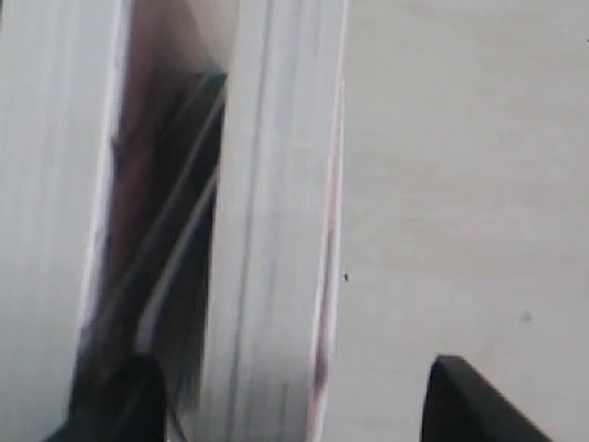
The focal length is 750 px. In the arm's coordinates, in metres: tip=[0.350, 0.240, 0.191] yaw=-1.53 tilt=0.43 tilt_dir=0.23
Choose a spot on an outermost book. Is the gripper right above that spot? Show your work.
Outermost book: pixel (275, 183)
Where the gripper would land: (297, 410)
Offset right in the picture ~ -0.003 m
Offset up in the picture ~ 0.035 m
Picture right, in the arm's axes = (cos(yaw), sin(yaw)) = (cos(-1.53), sin(-1.53)) = (0.041, -0.999)
Picture up, in the arm's axes = (-sin(yaw), cos(yaw)) = (0.999, 0.041)
Move = offset right * picture right + offset up * picture up = -0.003 * (0.041, -0.999) + 0.035 * (0.999, 0.041) = (0.035, 0.004) m
Target = tip + move = (0.350, 0.240) + (0.035, 0.004) = (0.385, 0.244) m
Distance to move = sqrt(0.035**2 + 0.004**2) = 0.035 m
Lined up (within 0.02 m)? 0.035 >= 0.02, so no
